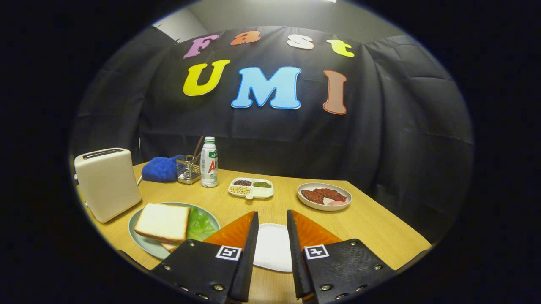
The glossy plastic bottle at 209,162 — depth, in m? 0.448 meters
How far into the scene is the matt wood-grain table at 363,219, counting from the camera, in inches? 11.9 inches
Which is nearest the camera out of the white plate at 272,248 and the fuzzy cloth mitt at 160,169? The white plate
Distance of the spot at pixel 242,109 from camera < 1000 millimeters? Yes
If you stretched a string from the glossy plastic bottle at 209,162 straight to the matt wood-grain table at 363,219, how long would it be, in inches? 21.3 inches
